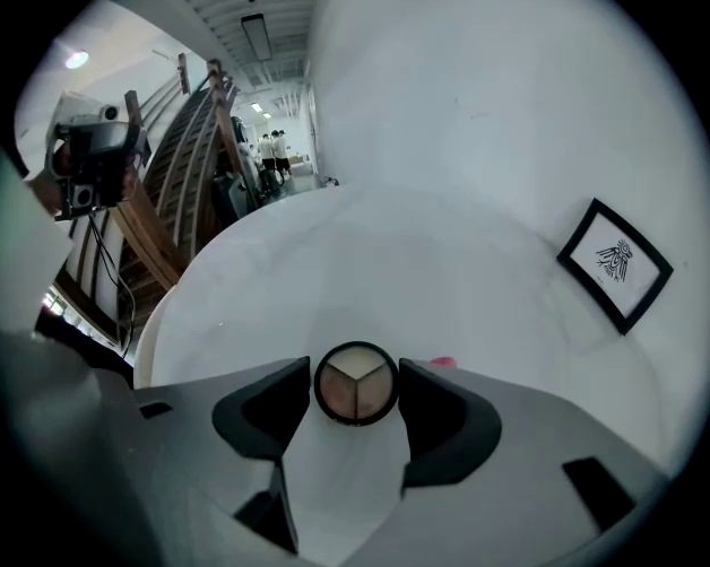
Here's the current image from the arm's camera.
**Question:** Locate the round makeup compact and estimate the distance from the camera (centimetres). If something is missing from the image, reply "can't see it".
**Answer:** (355,385), 8.3 cm

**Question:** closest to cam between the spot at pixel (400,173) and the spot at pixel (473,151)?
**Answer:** The spot at pixel (473,151)

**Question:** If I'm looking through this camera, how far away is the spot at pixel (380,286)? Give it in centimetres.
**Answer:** 16.1 cm

